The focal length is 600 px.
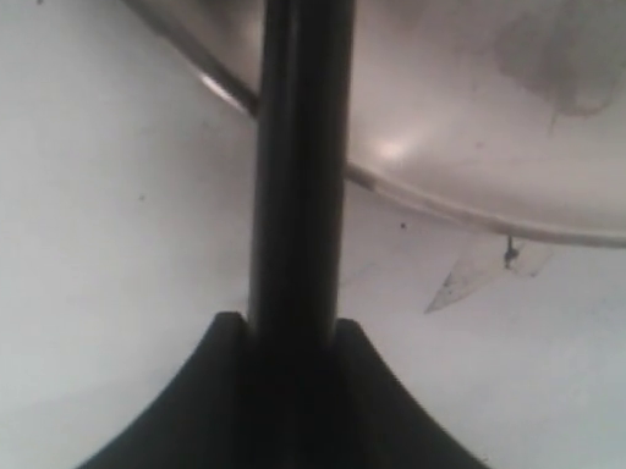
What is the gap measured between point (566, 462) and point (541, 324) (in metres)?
0.053

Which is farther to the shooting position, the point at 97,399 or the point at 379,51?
the point at 97,399

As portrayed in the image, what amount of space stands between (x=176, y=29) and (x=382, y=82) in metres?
0.039

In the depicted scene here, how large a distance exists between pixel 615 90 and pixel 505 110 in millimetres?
23

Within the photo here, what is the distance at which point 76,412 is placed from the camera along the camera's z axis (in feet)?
0.495

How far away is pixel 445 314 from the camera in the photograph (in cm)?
14.9

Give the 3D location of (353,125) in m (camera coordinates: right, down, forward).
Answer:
(0.008, -0.021, 0.118)

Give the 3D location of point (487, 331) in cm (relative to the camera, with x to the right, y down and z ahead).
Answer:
(4.3, 2.4, 15.3)

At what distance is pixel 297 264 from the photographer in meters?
0.104

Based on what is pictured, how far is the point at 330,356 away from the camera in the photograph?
11.0 centimetres

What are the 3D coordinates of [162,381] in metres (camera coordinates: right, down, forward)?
(-0.038, 0.037, 0.149)

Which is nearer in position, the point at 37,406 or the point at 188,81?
the point at 188,81

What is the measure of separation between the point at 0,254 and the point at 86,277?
0.059 feet

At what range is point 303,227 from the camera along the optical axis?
0.341 feet

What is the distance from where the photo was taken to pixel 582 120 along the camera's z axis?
12.6 centimetres

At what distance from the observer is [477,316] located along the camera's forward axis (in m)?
0.150

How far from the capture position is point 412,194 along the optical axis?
0.124 m

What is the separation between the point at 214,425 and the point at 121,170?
0.059m

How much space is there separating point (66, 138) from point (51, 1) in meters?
0.025

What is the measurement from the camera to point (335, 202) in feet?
0.350

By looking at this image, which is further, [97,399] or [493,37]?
[97,399]
